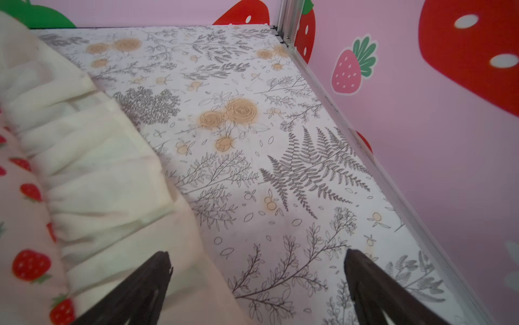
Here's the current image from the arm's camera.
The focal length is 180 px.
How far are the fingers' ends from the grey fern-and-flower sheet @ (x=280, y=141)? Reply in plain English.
My estimate: 150 mm.

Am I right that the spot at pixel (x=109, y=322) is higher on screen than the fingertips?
No.

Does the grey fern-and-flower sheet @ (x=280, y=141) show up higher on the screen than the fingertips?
Yes.

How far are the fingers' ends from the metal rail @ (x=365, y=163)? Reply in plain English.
My estimate: 196 mm.

